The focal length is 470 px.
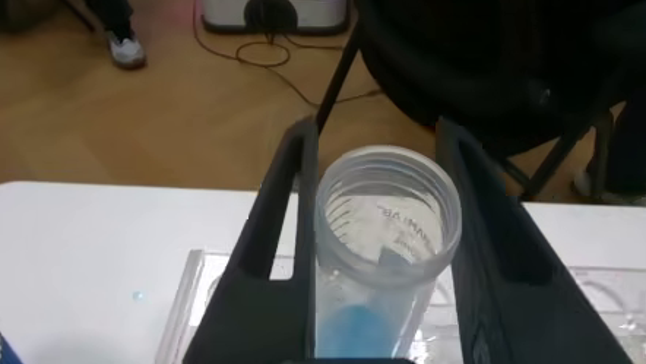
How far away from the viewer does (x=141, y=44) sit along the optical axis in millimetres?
1784

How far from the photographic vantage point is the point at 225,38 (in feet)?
5.921

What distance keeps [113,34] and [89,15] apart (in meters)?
0.397

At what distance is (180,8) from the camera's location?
1974 mm

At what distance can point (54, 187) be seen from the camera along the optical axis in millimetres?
334

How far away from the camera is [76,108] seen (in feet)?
5.000

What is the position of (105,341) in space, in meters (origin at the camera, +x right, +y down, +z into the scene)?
(-0.115, 0.084, 0.257)

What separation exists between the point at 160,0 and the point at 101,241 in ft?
6.562

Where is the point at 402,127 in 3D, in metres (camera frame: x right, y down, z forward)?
(0.249, -0.169, 1.450)

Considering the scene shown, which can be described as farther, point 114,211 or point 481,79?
point 481,79

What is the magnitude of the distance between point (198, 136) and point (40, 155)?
45.5cm

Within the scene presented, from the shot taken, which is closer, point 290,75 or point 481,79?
point 481,79

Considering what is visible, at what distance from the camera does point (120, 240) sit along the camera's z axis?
0.301m

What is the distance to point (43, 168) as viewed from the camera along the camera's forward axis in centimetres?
134.6

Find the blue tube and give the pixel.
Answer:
[377, 256]

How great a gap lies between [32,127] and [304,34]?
39.04 inches

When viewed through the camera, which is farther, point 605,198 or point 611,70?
point 605,198

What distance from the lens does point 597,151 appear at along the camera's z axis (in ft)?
3.088
